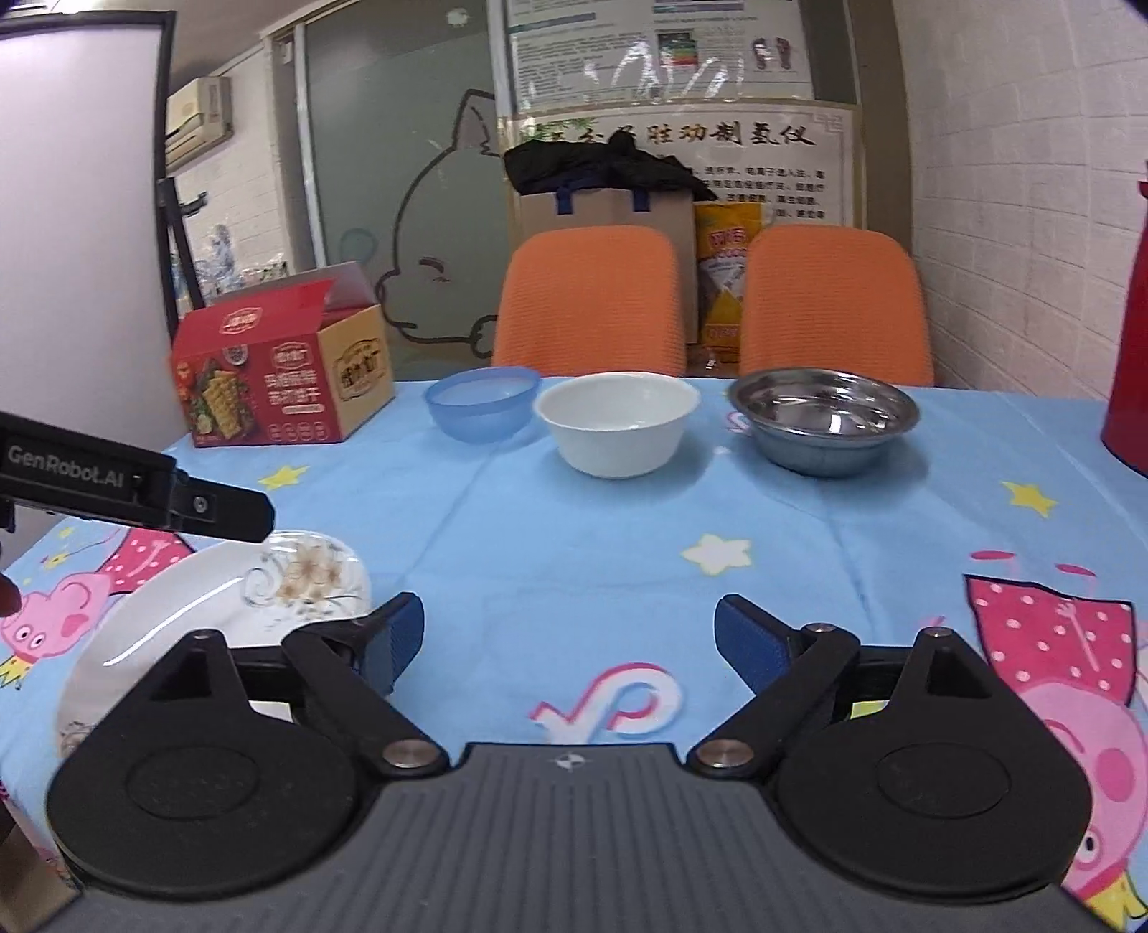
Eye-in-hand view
[request] Report the depth value at the red cracker box. I need it in inches.
[reply] 17.4
[request] Is the white bowl located at (608,445) small enough across to fit a 2 inches opening?
[reply] No.
[request] Which is the more distant of the blue bowl located at (464,413) and the white bowl located at (608,445)?
[reply] blue bowl
